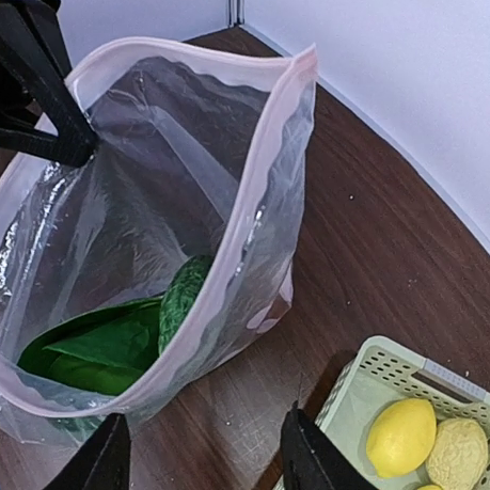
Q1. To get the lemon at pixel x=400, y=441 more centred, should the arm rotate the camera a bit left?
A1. No.

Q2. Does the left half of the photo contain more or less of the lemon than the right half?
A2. Less.

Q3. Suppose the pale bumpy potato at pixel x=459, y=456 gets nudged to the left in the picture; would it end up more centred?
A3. Yes.

